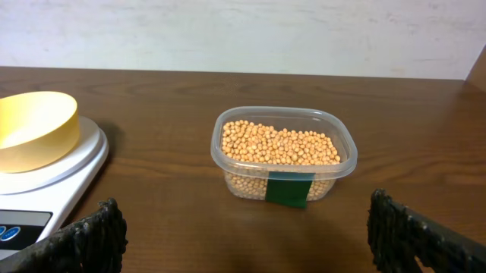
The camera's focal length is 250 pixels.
How far away along the pointing direction is the green label at (289, 191) from the gripper fingertips?
[a] 35.8 cm
[b] 15.1 cm
[c] 23.2 cm
[d] 55.1 cm
[b]
how much left or right till im lined up with the green label at (289, 191)
[a] right 5.2 cm
[b] left 5.2 cm
[a]
